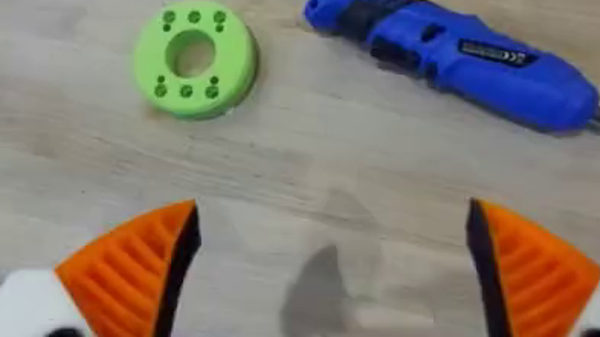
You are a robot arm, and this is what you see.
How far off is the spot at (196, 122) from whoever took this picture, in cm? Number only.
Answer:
42.1
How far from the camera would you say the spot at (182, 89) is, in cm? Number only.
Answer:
40.9
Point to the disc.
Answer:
(196, 60)
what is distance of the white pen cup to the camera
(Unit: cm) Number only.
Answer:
not in view
